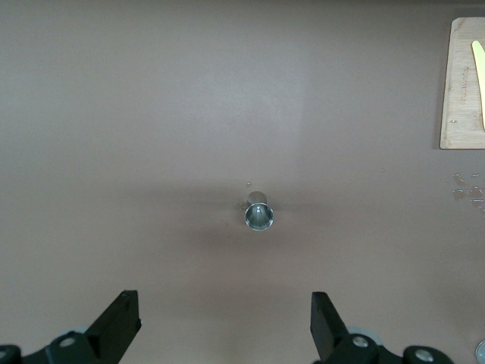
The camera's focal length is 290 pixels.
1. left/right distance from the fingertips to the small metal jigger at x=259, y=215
34mm right
